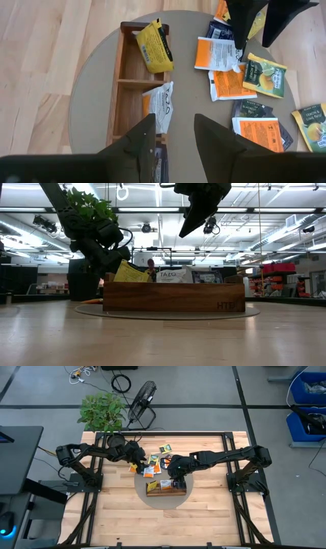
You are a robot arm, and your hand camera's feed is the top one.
Input: Quick check: fingertips to the white Tazo packet @ x=162, y=106, along the approach axis, how far? I need it in cm.
Output: It's 9.0 cm.
Input: Which direction along each gripper axis, and how far, to get the fingertips on the yellow packet @ x=156, y=47? I need it in cm.
Output: That's 1.8 cm to the left, 3.5 cm up and 13.3 cm forward.
Input: The distance from the gripper fingertips to the wooden tray @ x=133, y=81 is what? I need it in cm.
Output: The fingertips are 13.3 cm from the wooden tray @ x=133, y=81.
Input: Could you tell me how far to the left or right the white Tazo packet @ x=162, y=106 is from the fingers? I need it in cm.
Output: Close to 0.9 cm to the left.
